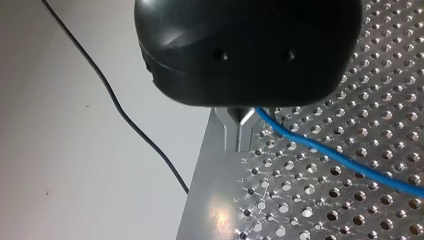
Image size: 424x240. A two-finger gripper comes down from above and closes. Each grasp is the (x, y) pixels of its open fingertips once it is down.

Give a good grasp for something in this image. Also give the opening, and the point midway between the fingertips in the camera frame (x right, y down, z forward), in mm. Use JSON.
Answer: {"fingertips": [[317, 166], [336, 138]], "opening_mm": 33, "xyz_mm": [102, 21, 278]}

